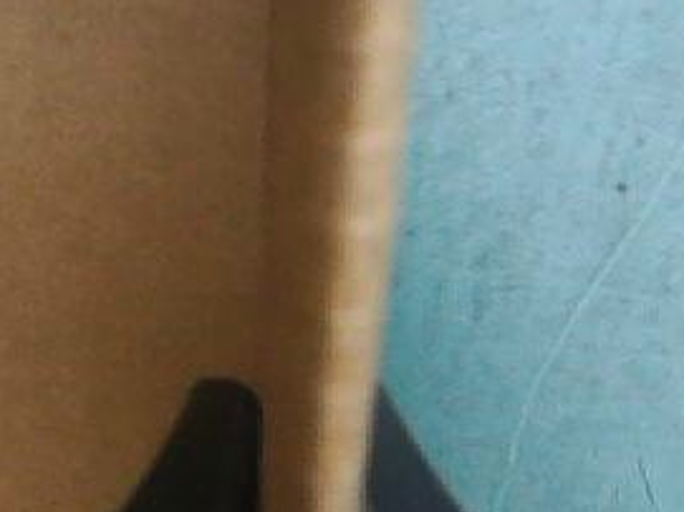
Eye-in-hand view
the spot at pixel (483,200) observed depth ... 24 centimetres.
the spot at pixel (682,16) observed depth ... 24 centimetres.
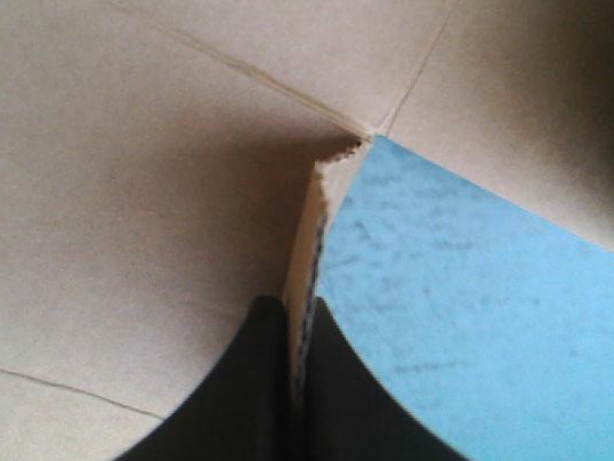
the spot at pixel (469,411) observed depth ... 23 centimetres.
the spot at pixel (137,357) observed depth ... 18 centimetres.
